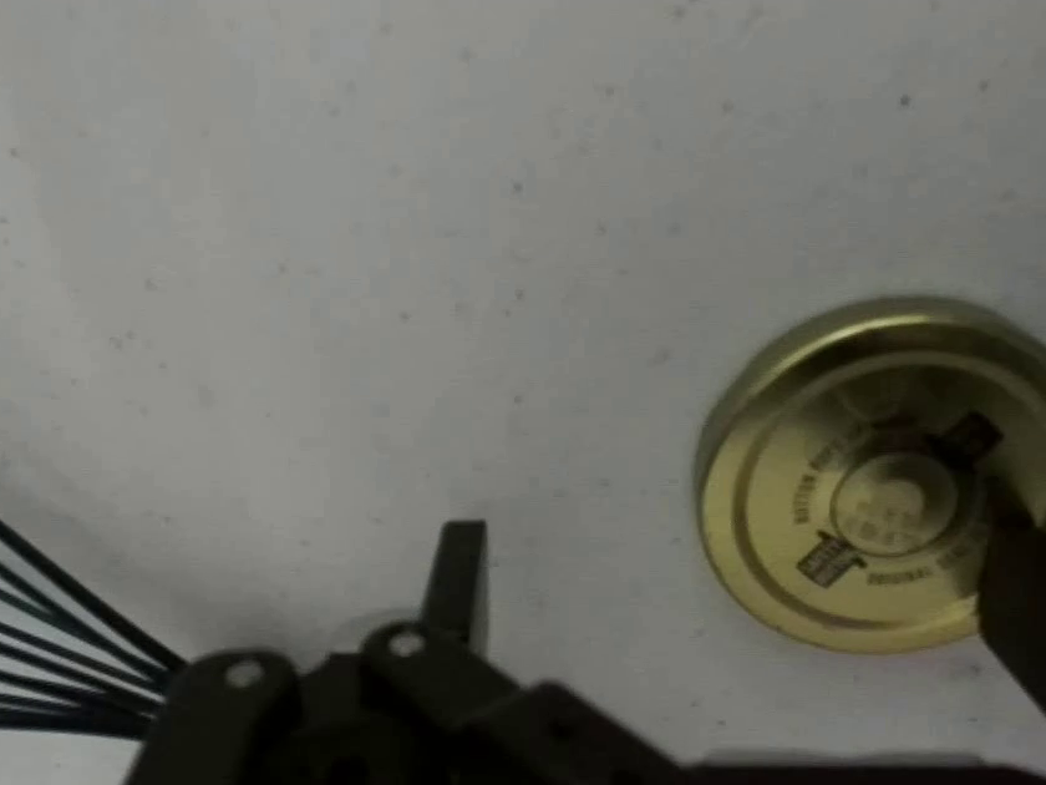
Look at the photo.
1. Ignore everything else; how wide is the lid seen at 903,399?
65 millimeters.
